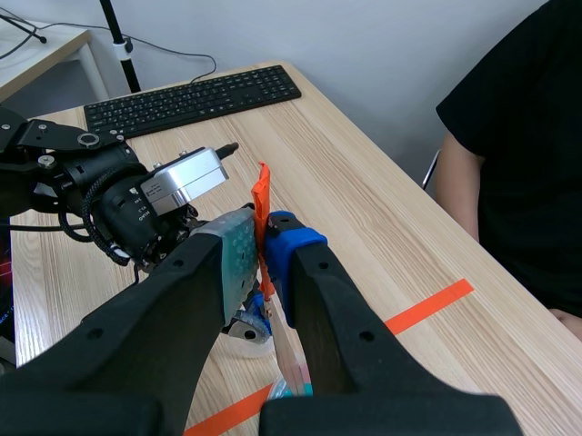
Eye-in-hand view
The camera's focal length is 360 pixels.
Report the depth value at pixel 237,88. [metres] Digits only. 0.759
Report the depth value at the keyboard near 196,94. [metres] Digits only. 0.737
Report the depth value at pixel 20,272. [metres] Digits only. 0.481
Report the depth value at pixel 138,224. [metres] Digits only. 0.266
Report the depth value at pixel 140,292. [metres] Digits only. 0.076
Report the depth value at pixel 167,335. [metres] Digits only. 0.078
